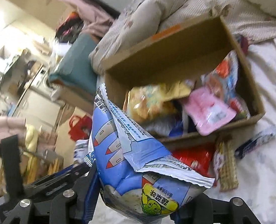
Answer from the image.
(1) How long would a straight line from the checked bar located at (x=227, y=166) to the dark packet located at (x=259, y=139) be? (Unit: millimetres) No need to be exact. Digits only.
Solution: 71
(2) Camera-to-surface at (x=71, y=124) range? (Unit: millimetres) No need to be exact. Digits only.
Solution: 1110
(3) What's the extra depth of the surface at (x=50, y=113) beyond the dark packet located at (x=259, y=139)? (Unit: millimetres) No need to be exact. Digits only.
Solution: 2326
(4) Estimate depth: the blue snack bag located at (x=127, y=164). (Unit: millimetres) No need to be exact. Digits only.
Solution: 81
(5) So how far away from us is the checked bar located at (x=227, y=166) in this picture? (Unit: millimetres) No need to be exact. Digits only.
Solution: 207
